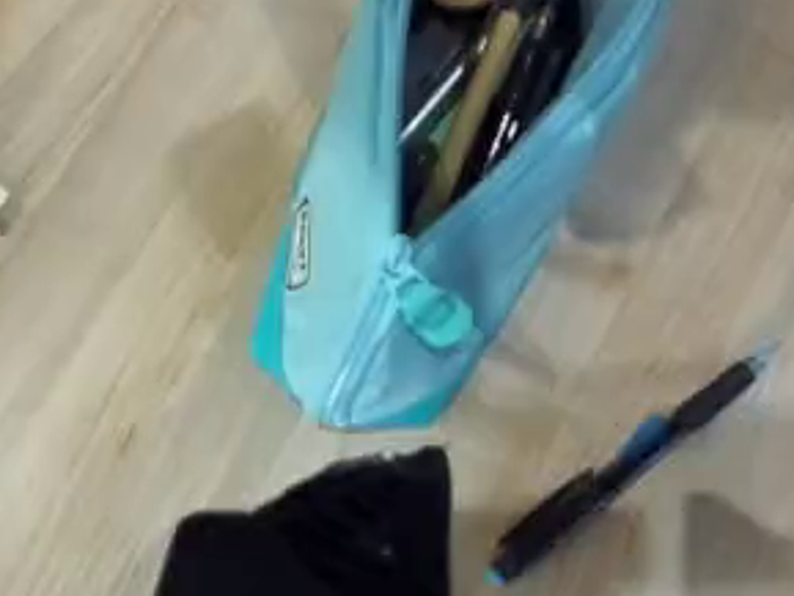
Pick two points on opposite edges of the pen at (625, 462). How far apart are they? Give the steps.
True size ≈ 14.4 cm
Endpoints: (489, 575), (764, 347)
Apparent size = √((764 − 489)² + (575 − 347)²) = 357 px
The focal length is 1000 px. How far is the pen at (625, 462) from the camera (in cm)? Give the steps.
Distance = focal length × true size / apparent size = 1000 × 14.4 / 357 = 40.3 cm
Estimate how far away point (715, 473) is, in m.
0.391
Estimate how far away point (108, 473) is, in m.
0.386
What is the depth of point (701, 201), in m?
0.416
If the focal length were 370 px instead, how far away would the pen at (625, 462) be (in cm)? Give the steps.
Distance = focal length × true size / apparent size = 370 × 14.4 / 357 = 14.9 cm
